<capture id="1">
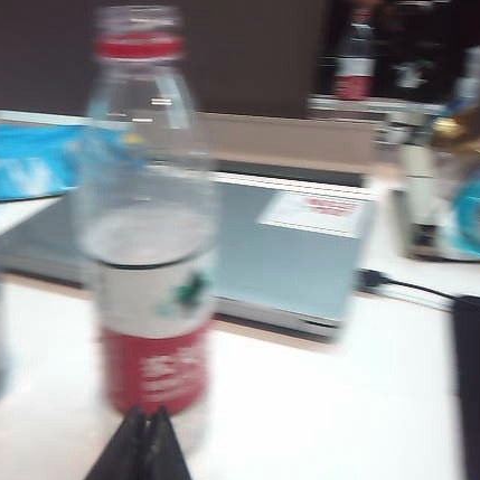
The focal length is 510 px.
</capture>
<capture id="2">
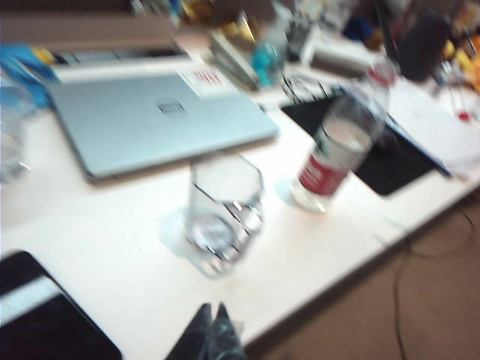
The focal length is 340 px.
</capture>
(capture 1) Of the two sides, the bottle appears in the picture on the left.
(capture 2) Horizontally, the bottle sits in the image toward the right.
